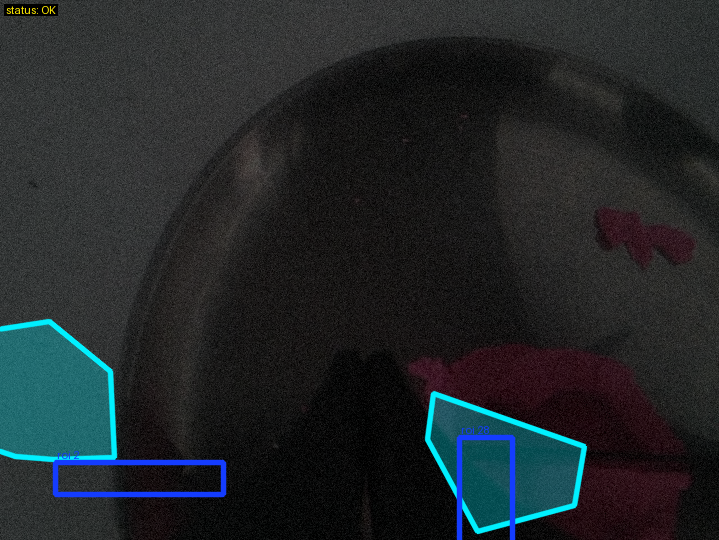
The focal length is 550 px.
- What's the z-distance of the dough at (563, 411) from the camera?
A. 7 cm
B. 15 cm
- B. 15 cm
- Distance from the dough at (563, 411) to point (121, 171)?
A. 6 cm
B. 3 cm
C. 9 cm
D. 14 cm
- D. 14 cm
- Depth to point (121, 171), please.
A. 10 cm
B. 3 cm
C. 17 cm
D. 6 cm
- C. 17 cm
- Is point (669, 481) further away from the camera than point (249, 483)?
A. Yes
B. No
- A. Yes
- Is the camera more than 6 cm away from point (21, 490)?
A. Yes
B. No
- A. Yes
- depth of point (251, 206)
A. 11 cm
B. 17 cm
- B. 17 cm
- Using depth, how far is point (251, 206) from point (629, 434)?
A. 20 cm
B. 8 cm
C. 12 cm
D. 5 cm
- C. 12 cm
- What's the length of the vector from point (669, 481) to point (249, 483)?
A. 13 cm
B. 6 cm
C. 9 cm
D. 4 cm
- A. 13 cm
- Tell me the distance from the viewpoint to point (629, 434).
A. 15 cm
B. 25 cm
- A. 15 cm
